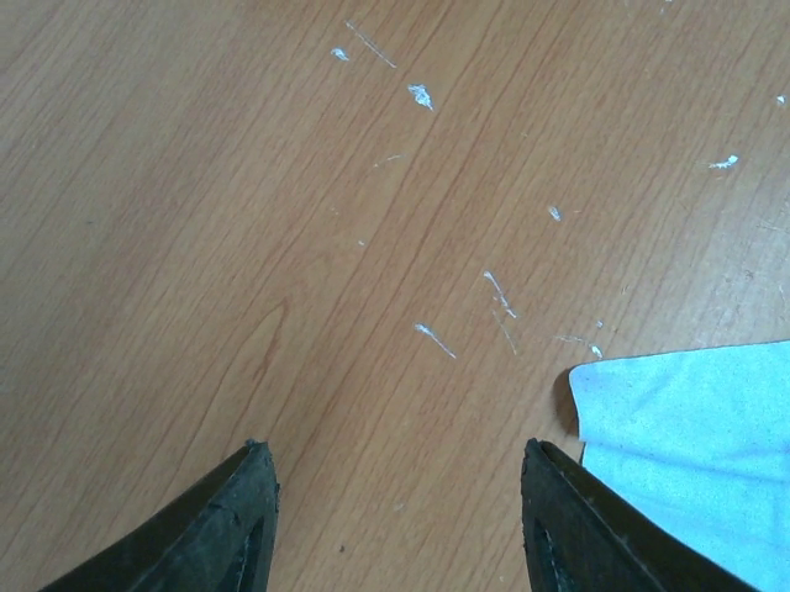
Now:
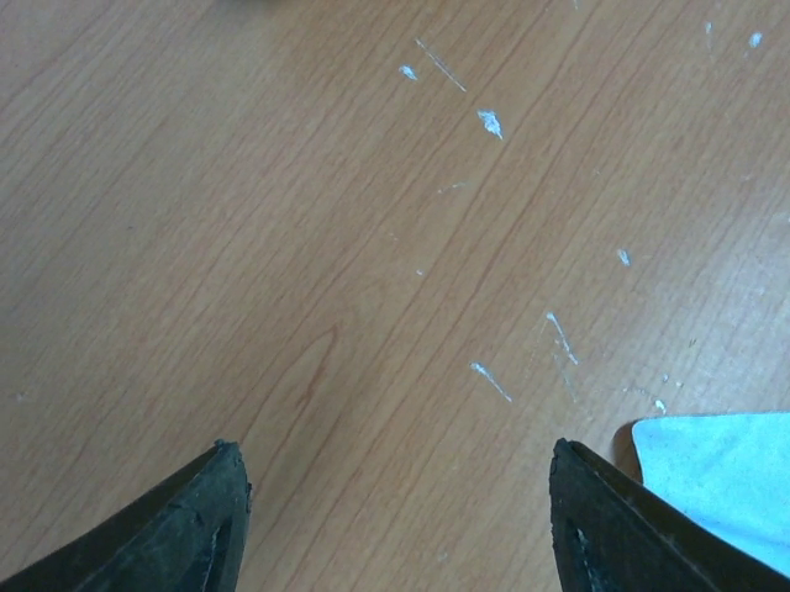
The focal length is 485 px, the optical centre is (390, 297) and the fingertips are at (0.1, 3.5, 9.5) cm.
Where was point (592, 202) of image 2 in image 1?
[522, 164]
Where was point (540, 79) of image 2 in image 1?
[465, 50]
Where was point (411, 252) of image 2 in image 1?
[353, 224]
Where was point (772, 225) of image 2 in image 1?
[694, 172]
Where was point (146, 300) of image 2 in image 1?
[108, 288]
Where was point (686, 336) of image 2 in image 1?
[618, 283]
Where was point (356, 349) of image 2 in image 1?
[306, 320]
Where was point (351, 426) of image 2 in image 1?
[306, 391]
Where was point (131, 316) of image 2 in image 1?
[95, 305]
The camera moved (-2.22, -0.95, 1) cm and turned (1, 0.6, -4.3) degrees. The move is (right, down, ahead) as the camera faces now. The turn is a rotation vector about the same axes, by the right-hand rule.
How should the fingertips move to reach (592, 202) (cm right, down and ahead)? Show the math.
In image 1: (522, 164)
Lens distortion: small
Without the rotation = (522, 164) rotated by (-1, -0.6, 4.3) degrees = (525, 183)
Shift in x = 525 - 592 = -67 px
Pixels from centre = 525 - 390 = 135 px
Depth = (focal length × move right - pixels from centre × move ahead) / shift = (485 × (-2.22) - 135 × 1) / (-67) = (-1076.7 - 135) / (-67) = -1211.7 / (-67) = 18.1 cm
Right of the camera = (x - centre x) × depth / focal length = (592 - 390) × 18.1 / 485 = 7.5 cm
Down from the camera = (y - centre y) × depth / focal length = (202 - 297) × 18.1 / 485 = -3.5 cm
From the fingertips = (right, down, depth) - fingertips = (7.5, -3.5, 18.1) - (0.1, 3.5, 9.5) = (7.4, -7.0, 8.6) cm
If I closed now, would that point be between the fingertips? no
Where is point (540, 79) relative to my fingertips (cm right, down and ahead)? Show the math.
In image 1: (465, 50)
Lens distortion: small
Without the rotation = (465, 50) rotated by (-1, -0.6, 4.3) degrees = (477, 67)
Shift in x = 477 - 540 = -63 px
Pixels from centre = 477 - 390 = 87 px
Depth = (focal length × move right - pixels from centre × move ahead) / shift = (485 × (-2.22) - 87 × 1) / (-63) = (-1076.7 - 87) / (-63) = -1163.7 / (-63) = 18.5 cm
Right of the camera = (x - centre x) × depth / focal length = (540 - 390) × 18.5 / 485 = 5.7 cm
Down from the camera = (y - centre y) × depth / focal length = (79 - 297) × 18.5 / 485 = -8.3 cm
From the fingertips = (right, down, depth) - fingertips = (5.7, -8.3, 18.5) - (0.1, 3.5, 9.5) = (5.6, -11.8, 9.0) cm
If I closed now, would that point be between the fingertips? no
